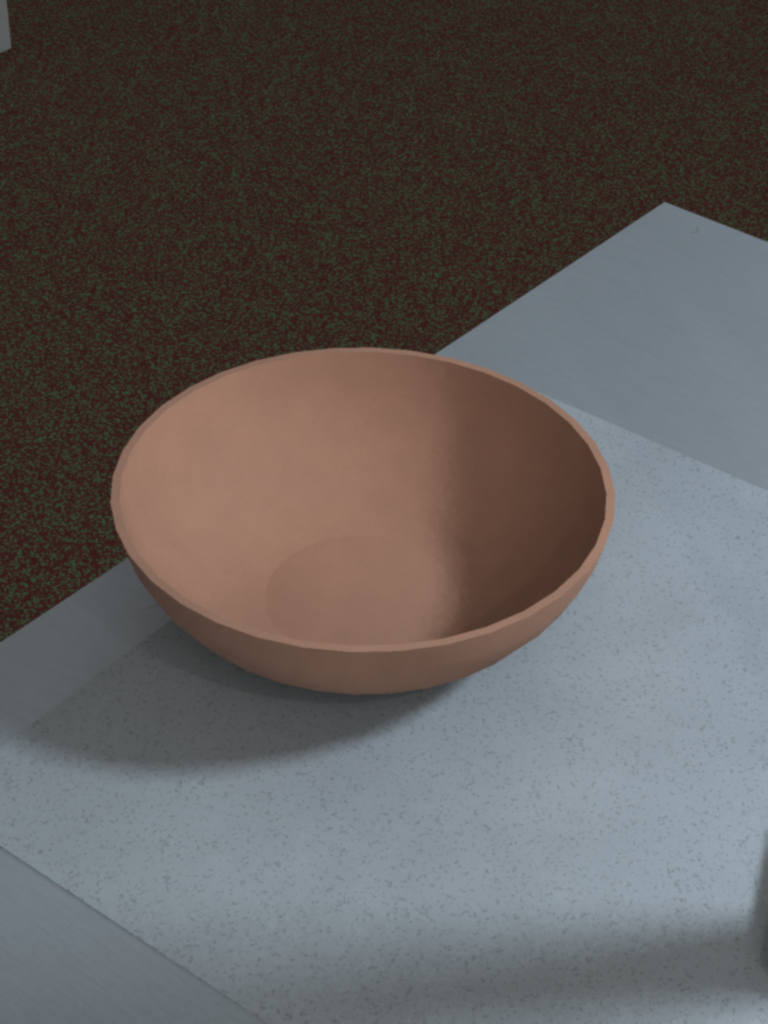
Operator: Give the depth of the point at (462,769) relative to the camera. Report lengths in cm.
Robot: 65.8
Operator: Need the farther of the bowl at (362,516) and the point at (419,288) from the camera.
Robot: point at (419,288)
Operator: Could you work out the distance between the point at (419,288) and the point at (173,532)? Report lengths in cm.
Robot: 140.1
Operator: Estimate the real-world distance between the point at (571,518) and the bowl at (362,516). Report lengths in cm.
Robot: 8.6
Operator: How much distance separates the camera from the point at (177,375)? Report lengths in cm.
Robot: 195.6
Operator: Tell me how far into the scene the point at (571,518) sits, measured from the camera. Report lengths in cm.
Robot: 71.4
